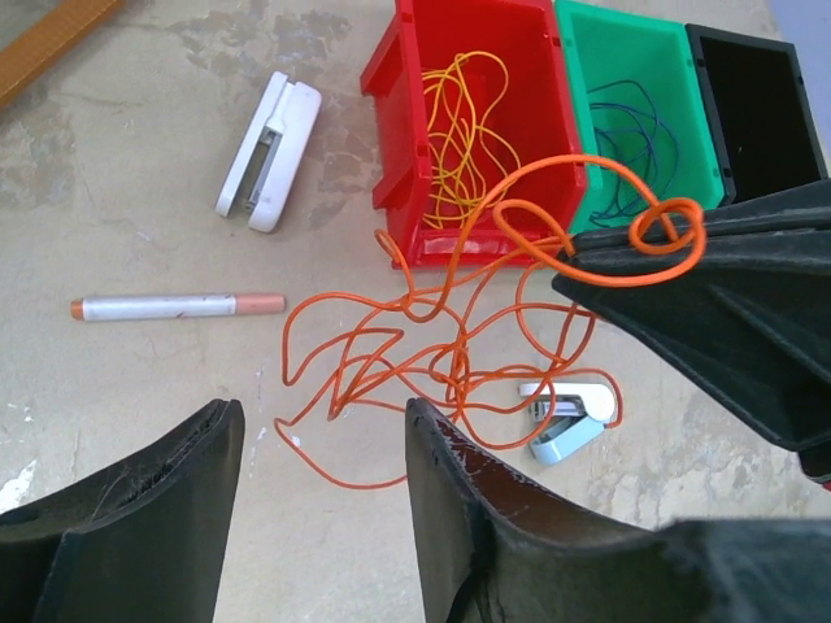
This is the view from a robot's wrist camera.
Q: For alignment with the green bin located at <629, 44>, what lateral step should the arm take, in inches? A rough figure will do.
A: Should be 9 inches right.
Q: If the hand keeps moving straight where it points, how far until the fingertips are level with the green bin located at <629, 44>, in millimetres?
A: The green bin located at <629, 44> is 355 millimetres ahead.
